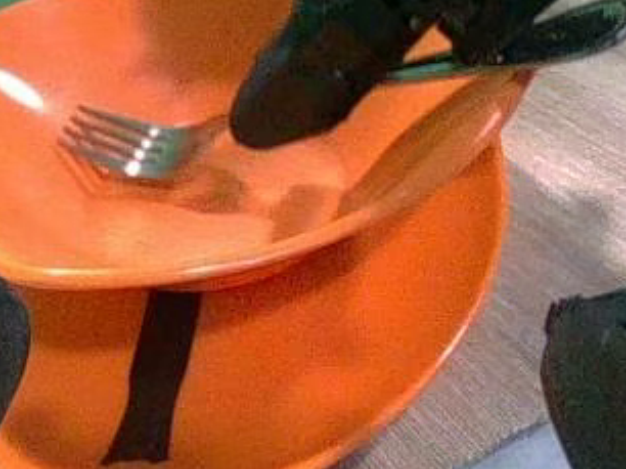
what is distance of the spot at (393, 396) to the camera
Round it. Write numbers in words.
twenty centimetres

Straight-line distance, the spot at (336, 283) to the spot at (444, 121)? Round it. Write numbers in words.
five centimetres

Let me check the distance from the spot at (240, 193) to the spot at (569, 240). Round it. Write numbers in words.
ten centimetres

What's the depth of the spot at (569, 240) in this frame? Round it. Write numbers in words.
twenty-six centimetres

Measure the spot at (328, 230) to the spot at (436, 433), straight line. Round it. Write numbers in words.
six centimetres

For this image, determine the depth of the spot at (436, 433). Round it. Write numbers in words.
twenty-one centimetres

Pick the farther one: the spot at (336, 283) or the spot at (328, 230).
the spot at (336, 283)

Next: the spot at (240, 193) or the spot at (444, 121), which is closer to the camera?
the spot at (444, 121)

